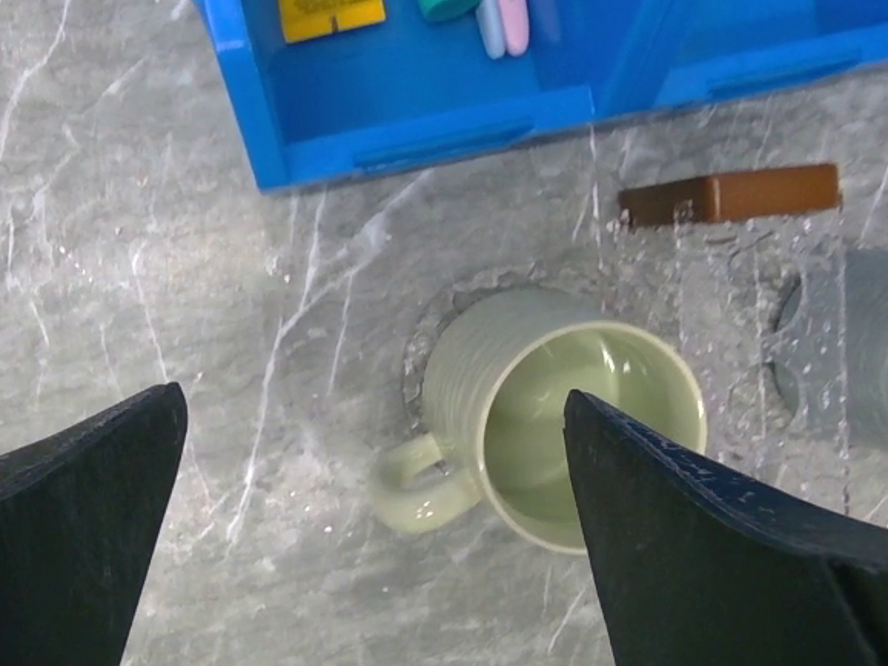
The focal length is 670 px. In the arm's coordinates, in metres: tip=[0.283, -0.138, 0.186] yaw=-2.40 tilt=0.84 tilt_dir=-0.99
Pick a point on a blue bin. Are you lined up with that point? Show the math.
Blue bin: at (670, 29)
Where the gripper would land if lowered straight down: (325, 339)
Gap right in the image ~ 0.116 m
Gap up in the image ~ 0.118 m
Image right, in the arm's axes = (cos(yaw), sin(yaw)) = (cos(-2.40), sin(-2.40)) = (-0.737, -0.675)
Image up, in the arm's axes = (-sin(yaw), cos(yaw)) = (0.675, -0.737)
Move = gap right * image right + gap up * image up = 0.116 * (-0.737, -0.675) + 0.118 * (0.675, -0.737) = (-0.006, -0.165) m
New position = tip + move = (0.283, -0.138) + (-0.006, -0.165) = (0.277, -0.303) m
Distance to move = sqrt((-0.006)**2 + (-0.165)**2) = 0.165 m
Lined up (within 0.02 m)? 0.165 >= 0.02, so no
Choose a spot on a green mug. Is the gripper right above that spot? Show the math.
Green mug: at (529, 348)
Where the gripper would land if lowered straight down: (325, 339)
Gap right in the image ~ 0.068 m
Gap up in the image ~ 0.004 m
Image right, in the arm's axes = (cos(yaw), sin(yaw)) = (cos(-2.40), sin(-2.40)) = (-0.737, -0.675)
Image up, in the arm's axes = (-sin(yaw), cos(yaw)) = (0.675, -0.737)
Move = gap right * image right + gap up * image up = 0.068 * (-0.737, -0.675) + 0.004 * (0.675, -0.737) = (-0.047, -0.049) m
New position = tip + move = (0.283, -0.138) + (-0.047, -0.049) = (0.236, -0.187) m
Distance to move = sqrt((-0.047)**2 + (-0.049)**2) = 0.068 m
Lined up (within 0.02 m)? 0.068 >= 0.02, so no
